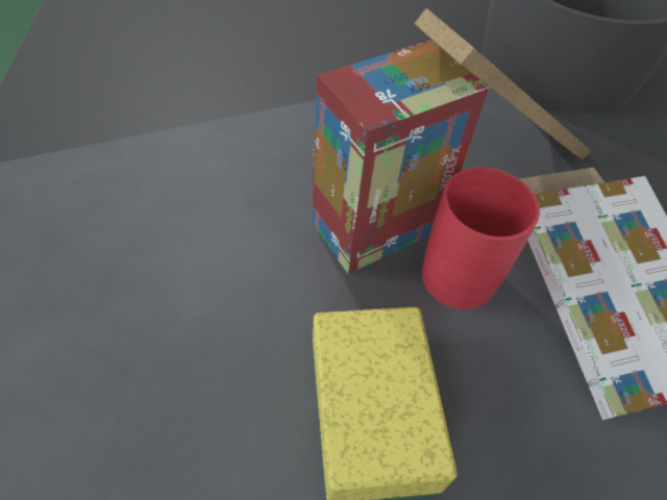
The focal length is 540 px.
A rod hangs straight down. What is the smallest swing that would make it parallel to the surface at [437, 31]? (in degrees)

40

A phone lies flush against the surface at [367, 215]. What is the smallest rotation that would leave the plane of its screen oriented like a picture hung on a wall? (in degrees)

0

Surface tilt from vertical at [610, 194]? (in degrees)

78

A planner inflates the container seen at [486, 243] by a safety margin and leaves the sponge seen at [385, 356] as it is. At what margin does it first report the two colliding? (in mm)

34

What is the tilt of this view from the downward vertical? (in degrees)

37

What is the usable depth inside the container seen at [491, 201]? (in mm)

76

